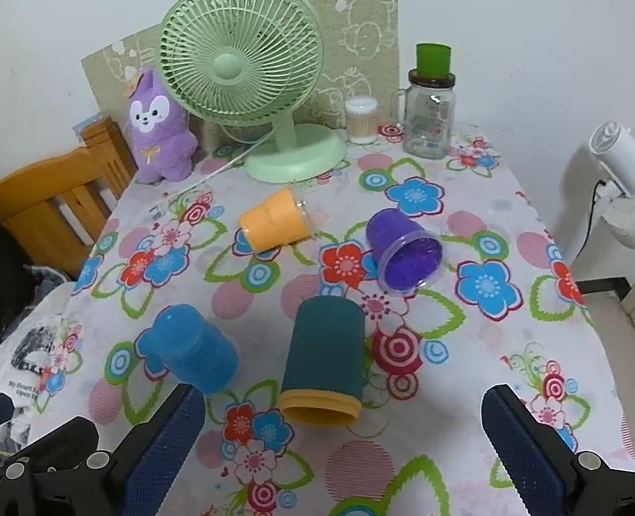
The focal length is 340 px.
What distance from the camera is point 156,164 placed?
562 mm

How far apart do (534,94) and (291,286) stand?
62.6cm

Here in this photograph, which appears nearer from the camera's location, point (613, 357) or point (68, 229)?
point (68, 229)

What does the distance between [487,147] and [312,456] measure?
565 mm

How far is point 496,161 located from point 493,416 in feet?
1.751

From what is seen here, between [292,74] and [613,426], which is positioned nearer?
[613,426]

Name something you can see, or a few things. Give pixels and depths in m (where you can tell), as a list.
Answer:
- purple cup (403,249)
- orange cup (275,226): 0.394 m

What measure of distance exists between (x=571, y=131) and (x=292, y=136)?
2.074 ft

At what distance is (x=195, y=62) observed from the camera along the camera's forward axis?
347 millimetres

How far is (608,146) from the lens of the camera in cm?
44.9

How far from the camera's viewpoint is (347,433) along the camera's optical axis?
10.55 inches

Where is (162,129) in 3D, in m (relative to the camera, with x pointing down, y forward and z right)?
(-0.230, 0.527, -0.275)

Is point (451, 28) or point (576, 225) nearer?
point (451, 28)

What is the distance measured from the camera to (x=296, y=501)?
231 millimetres

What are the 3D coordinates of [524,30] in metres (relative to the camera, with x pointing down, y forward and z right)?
(-0.447, 0.445, 0.373)

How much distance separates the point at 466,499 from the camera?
20.8 centimetres

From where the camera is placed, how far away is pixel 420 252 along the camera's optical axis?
0.371 meters

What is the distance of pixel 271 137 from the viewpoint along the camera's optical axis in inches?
23.19
